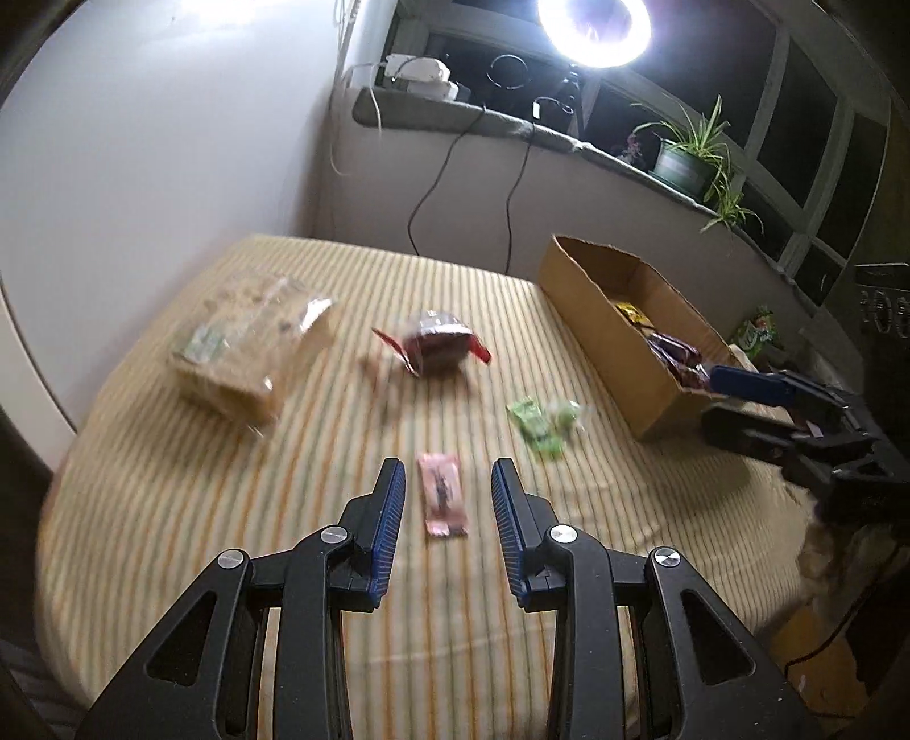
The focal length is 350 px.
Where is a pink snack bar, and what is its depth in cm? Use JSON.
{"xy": [442, 501], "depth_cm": 17.7}
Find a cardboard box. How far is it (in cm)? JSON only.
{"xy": [598, 317], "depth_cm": 29.8}
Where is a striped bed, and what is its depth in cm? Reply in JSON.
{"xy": [284, 512], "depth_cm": 15.2}
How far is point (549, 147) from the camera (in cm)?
52.6
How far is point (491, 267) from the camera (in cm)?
71.0
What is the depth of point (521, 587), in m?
0.067
